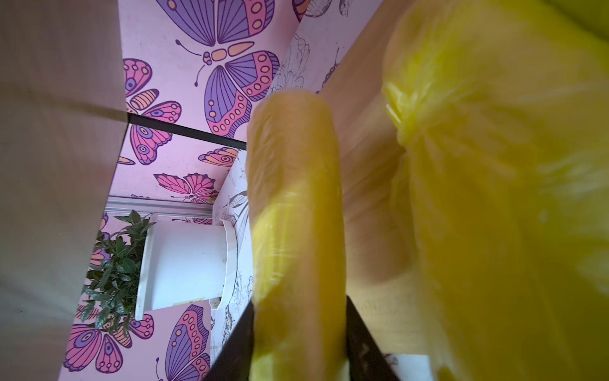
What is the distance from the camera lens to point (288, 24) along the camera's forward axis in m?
0.317

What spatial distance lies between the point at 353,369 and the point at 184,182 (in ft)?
1.996

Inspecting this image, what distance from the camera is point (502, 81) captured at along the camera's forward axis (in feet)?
0.211

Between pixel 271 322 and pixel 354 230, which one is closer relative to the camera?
pixel 271 322

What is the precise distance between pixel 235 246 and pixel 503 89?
0.403 meters

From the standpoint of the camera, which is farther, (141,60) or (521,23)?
(141,60)

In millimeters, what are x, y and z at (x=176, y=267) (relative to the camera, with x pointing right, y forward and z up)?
(-199, 349, -122)

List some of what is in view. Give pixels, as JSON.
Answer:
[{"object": "lowest board", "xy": [362, 171]}, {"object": "yellow roll", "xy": [297, 214]}]

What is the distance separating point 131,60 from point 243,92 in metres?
0.168

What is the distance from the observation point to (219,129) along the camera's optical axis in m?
0.455

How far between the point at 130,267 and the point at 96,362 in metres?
0.300

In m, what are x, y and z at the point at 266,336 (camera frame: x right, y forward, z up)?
(-0.013, 0.086, -0.056)

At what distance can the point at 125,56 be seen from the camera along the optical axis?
1.043 feet

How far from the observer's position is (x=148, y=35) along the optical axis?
0.990 ft

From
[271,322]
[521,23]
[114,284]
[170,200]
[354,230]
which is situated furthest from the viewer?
[170,200]

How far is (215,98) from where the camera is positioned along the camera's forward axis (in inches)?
15.56

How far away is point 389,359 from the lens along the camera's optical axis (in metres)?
0.128

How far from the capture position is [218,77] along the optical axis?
365 mm
